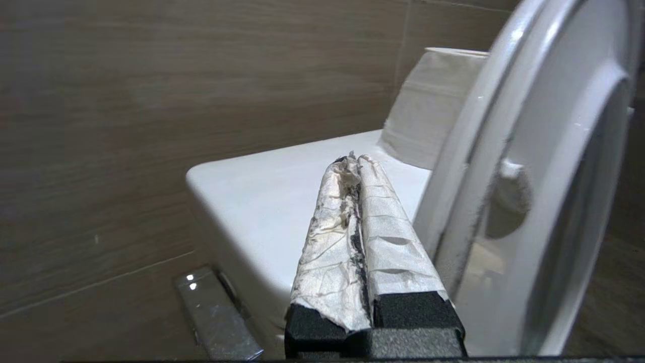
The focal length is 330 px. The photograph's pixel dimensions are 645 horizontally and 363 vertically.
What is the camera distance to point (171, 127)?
1.135ft

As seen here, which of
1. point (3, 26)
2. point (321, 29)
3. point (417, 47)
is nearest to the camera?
point (3, 26)

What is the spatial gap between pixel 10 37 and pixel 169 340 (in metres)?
0.393

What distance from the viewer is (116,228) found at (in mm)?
355

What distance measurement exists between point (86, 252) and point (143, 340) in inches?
6.34

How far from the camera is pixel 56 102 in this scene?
0.278 m

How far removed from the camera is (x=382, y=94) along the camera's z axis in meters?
0.523

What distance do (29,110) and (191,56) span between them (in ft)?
0.471

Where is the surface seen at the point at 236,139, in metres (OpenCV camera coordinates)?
(-0.108, -0.055, 0.398)

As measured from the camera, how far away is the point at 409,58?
53.1cm

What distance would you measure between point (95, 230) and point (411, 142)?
338 mm

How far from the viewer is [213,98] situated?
14.23 inches

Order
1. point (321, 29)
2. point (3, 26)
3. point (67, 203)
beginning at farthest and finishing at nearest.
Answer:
point (321, 29), point (67, 203), point (3, 26)

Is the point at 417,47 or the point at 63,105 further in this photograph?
the point at 417,47

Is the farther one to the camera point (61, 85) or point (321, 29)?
point (321, 29)

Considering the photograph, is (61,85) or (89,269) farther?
(89,269)

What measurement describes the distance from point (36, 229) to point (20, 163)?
0.227 feet

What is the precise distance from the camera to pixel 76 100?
286mm

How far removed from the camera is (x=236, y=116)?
1.266 feet

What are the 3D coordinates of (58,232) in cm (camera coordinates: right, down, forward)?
(-26.5, 4.8, 32.2)

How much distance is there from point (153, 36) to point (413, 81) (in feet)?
0.819

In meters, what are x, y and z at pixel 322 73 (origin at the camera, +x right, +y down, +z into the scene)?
(-0.004, -0.147, 0.437)

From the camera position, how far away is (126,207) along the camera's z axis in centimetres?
35.2
